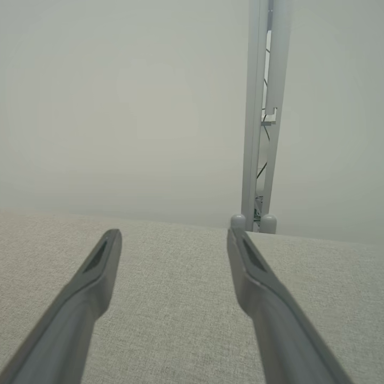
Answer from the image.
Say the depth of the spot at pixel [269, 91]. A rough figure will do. Roughly 59 centimetres.
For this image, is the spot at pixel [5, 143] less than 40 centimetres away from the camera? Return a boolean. False
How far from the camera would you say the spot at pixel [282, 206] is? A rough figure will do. Roughly 68 centimetres.
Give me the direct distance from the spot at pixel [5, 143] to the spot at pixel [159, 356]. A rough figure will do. Roughly 83 centimetres.
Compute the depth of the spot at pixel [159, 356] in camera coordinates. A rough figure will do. Roughly 21 centimetres.
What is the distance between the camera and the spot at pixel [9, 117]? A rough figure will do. Roughly 73 centimetres.
